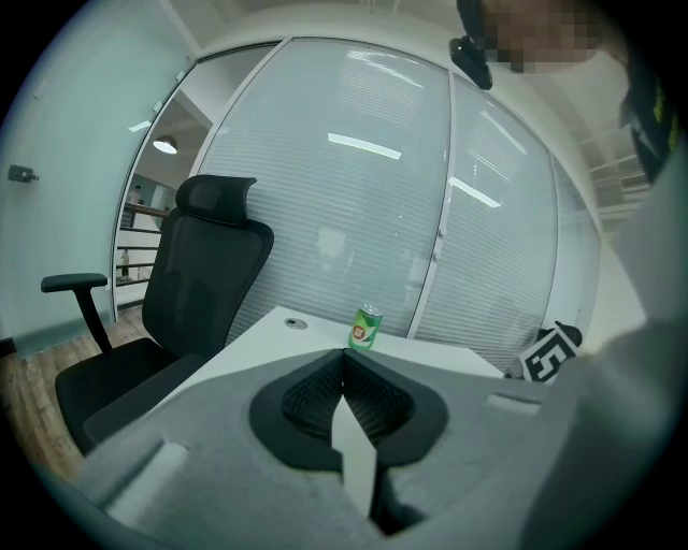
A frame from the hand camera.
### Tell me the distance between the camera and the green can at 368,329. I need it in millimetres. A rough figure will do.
The camera is 375mm from the green can at 368,329.

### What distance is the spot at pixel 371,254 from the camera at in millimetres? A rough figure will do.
The depth is 587mm.

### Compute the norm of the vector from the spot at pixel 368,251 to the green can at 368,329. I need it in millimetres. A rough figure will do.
~301mm

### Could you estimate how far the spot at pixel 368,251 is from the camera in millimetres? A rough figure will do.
I'd say 586mm.

